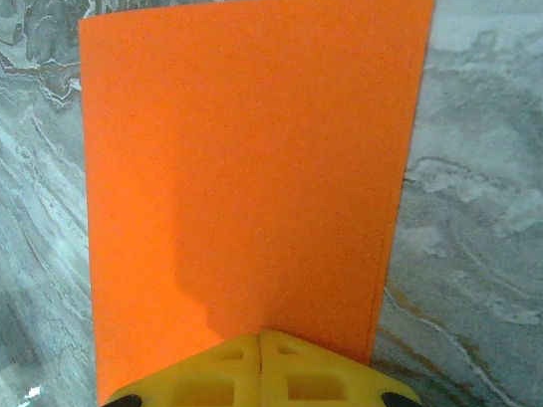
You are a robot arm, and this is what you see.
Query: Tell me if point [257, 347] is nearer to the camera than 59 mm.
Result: nope
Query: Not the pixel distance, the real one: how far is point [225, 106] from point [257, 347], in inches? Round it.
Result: about 2 in
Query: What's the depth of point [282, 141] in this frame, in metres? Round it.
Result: about 0.08 m
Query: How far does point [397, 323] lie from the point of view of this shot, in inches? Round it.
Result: about 3 in
